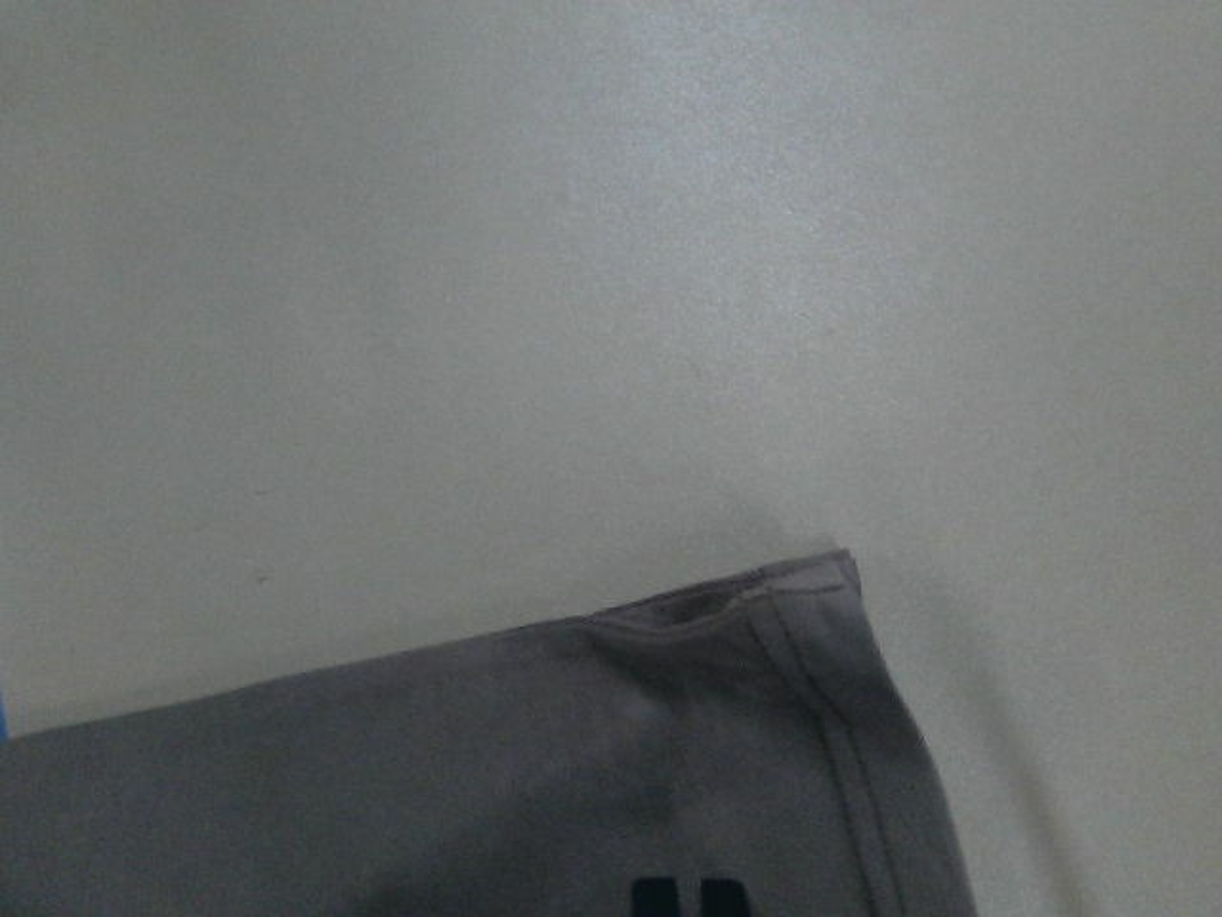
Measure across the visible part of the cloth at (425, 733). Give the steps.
Actual span ≈ 20.4 cm
Opposite edges: (44, 733), (917, 733)
Span in pixels = 917 - 44 = 873 px
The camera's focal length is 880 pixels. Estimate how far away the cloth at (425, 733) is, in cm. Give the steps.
Depth = focal length × actual span / span in pixels = 880 × 20.4 / 873 = 20.6 cm
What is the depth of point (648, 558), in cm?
20.9
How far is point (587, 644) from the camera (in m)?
0.204
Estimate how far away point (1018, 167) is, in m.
0.221
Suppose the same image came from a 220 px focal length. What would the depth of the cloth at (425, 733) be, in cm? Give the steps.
Depth = focal length × actual span / span in pixels = 220 × 20.4 / 873 = 5.1 cm
